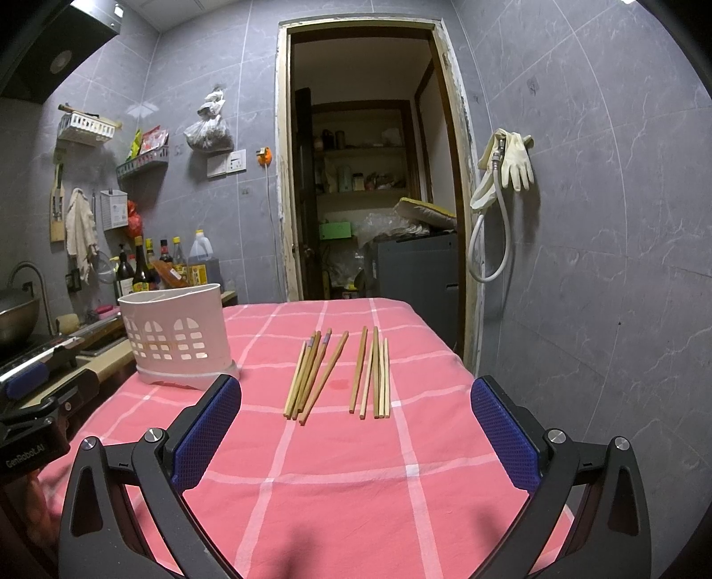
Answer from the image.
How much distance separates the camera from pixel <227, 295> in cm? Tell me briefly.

92.5 centimeters or so.

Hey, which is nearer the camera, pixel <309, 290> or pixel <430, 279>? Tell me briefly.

Should be pixel <430, 279>.

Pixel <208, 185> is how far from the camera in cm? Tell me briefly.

90.5 centimeters, roughly.

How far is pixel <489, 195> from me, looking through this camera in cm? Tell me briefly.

80.2 centimeters.

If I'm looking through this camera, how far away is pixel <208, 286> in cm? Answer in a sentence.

That's 33.4 centimeters.

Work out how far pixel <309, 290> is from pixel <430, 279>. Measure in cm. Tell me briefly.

About 75.2 centimeters, straight-line.

